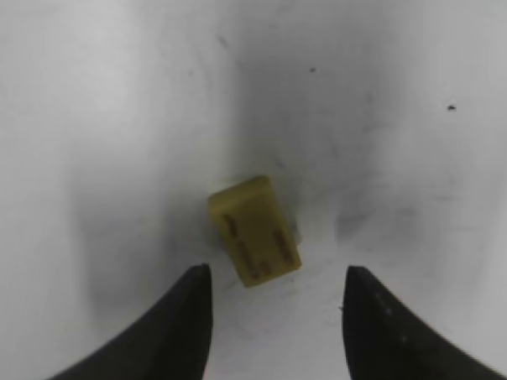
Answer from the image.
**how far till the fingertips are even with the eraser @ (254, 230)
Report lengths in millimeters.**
24 millimeters

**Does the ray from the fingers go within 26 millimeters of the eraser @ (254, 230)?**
Yes

